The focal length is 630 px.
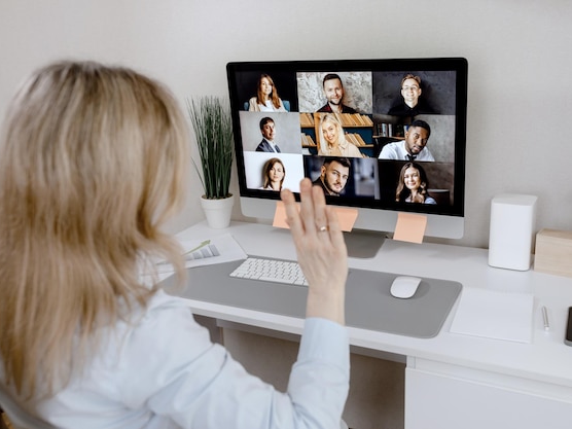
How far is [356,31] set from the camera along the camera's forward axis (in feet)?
5.59

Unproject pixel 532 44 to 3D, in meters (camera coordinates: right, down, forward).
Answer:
(0.60, -0.41, 1.50)

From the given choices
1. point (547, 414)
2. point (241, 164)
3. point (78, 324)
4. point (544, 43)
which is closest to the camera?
point (78, 324)

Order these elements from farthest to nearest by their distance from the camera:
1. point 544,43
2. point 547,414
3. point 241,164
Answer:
point 241,164, point 544,43, point 547,414

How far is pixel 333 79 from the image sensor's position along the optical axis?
156 cm

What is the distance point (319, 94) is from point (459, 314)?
2.13 feet

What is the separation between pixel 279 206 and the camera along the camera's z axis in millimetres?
1789

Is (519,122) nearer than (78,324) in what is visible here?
No

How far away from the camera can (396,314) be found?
1.33 metres

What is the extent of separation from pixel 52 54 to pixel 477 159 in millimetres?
1575

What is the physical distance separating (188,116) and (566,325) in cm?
132

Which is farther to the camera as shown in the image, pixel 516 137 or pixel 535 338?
pixel 516 137

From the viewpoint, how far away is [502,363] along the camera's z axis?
1.14 meters

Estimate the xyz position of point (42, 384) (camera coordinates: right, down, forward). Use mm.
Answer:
(-297, 207, 770)

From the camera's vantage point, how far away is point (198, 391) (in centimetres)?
79

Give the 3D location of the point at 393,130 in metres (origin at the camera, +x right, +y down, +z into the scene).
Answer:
(0.26, -0.21, 1.53)

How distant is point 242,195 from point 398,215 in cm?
48

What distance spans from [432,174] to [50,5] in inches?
60.3

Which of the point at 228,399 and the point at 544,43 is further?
the point at 544,43

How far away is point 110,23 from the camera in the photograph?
212 cm

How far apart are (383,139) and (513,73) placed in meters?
0.36

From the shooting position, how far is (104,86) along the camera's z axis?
80 centimetres

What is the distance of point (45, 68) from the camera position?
32.9 inches
